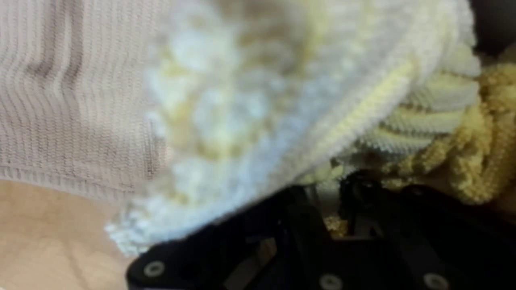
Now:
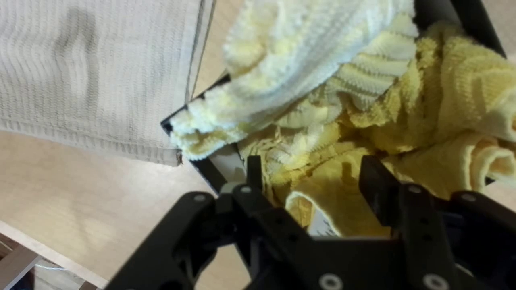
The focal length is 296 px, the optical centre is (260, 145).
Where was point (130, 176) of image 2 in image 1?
hidden
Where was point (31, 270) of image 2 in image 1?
out of view
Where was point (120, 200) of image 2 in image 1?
hidden
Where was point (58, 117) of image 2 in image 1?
[65, 162]
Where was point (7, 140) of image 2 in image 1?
[6, 190]
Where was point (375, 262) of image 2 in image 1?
on the gripper
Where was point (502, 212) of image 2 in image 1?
on the gripper
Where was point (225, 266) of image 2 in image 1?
out of view
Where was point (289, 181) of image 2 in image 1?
hidden
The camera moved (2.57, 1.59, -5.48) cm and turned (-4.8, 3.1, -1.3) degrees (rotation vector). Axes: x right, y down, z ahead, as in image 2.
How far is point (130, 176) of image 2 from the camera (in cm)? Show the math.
In image 1: hidden, so can't triangulate
Depth ~ 28.1 cm
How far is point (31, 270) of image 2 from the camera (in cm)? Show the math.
In image 1: out of view, so can't triangulate
Depth ~ 123.3 cm
